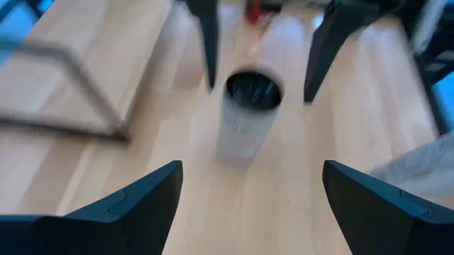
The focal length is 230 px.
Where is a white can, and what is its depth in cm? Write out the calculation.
Pixel: (252, 95)
Opposite edges: (221, 107), (273, 121)
Apparent span = sqrt((273 - 221)^2 + (121 - 107)^2) = 54 px
Actual span ≈ 5.5 cm
Distance = focal length * actual span / apparent span = 230 * 5.5 / 54 = 23.4 cm
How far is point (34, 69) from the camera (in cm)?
33.0
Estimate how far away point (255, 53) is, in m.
0.444
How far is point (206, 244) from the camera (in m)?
0.285
